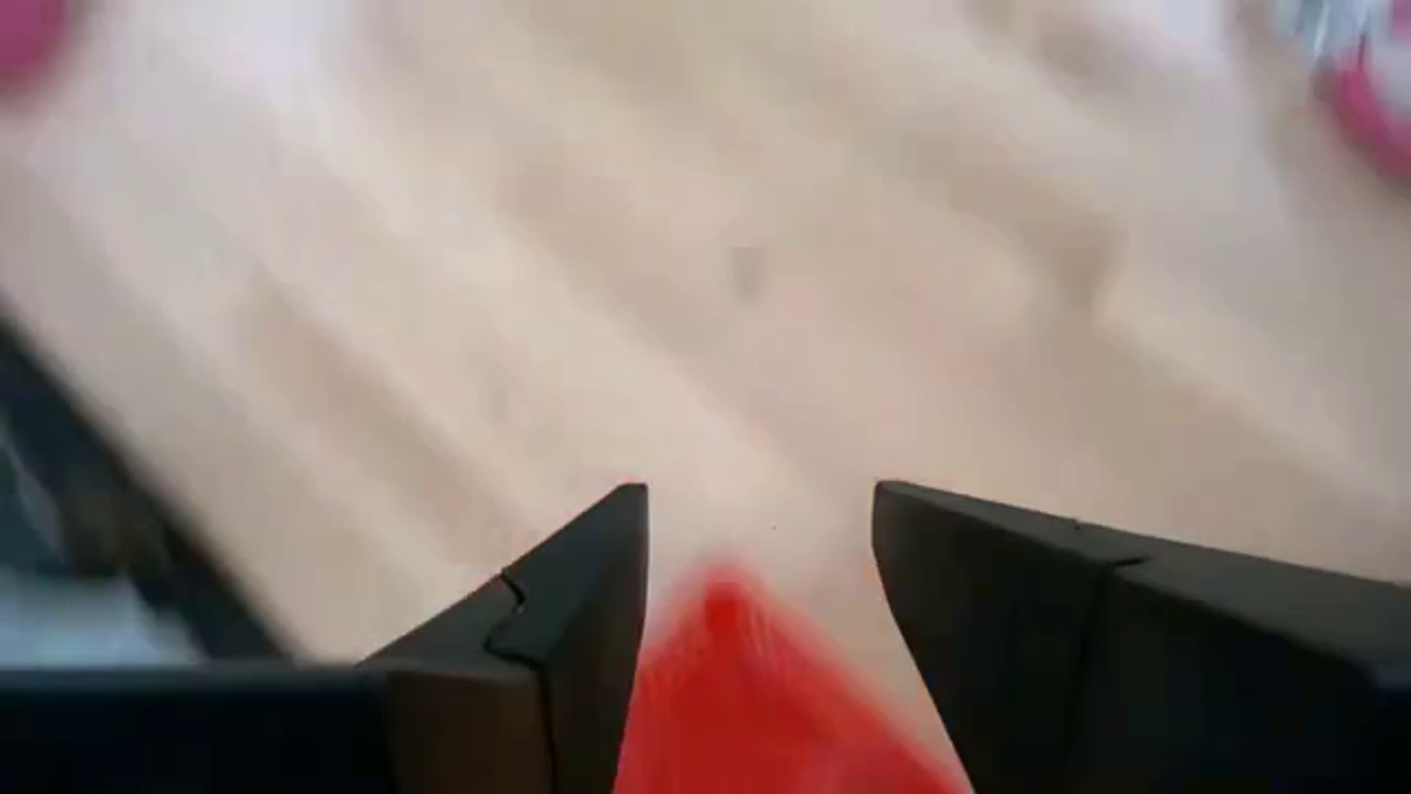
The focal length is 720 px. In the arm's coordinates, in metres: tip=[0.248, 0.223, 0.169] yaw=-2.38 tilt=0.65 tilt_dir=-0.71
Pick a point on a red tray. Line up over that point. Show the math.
Red tray: at (739, 676)
Where the gripper would land: (763, 574)
Gap right in the image ~ -0.010 m
Gap up in the image ~ -0.038 m
Image right, in the arm's axes = (cos(yaw), sin(yaw)) = (cos(-2.38), sin(-2.38)) = (-0.724, -0.690)
Image up, in the arm's axes = (-sin(yaw), cos(yaw)) = (0.690, -0.724)
Move = gap right * image right + gap up * image up = -0.010 * (-0.724, -0.690) + (-0.038) * (0.690, -0.724) = (-0.019, 0.034) m
New position = tip + move = (0.248, 0.223) + (-0.019, 0.034) = (0.229, 0.257) m
Length of the move = sqrt((-0.019)**2 + 0.034**2) = 0.039 m
Already lined up (within 0.02 m)? 0.039 >= 0.02, so no
